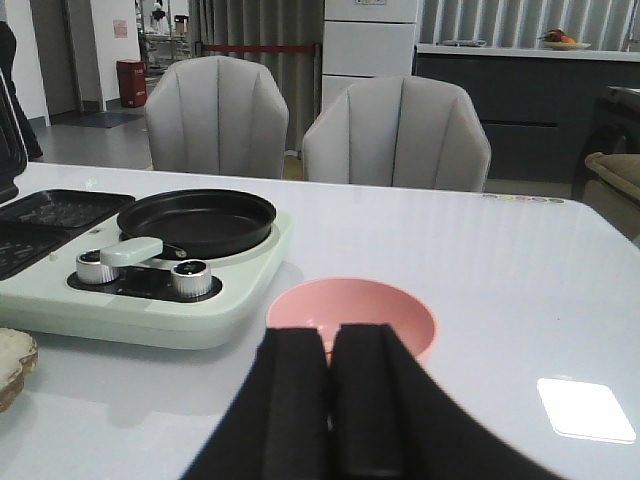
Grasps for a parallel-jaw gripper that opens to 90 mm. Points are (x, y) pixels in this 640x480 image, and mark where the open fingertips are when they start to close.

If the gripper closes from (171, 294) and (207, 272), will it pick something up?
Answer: Yes

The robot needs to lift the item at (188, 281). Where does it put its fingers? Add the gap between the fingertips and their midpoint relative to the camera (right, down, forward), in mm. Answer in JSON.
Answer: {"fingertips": [[157, 287], [224, 280]], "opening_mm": 54, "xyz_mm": [-104, 46, 410]}

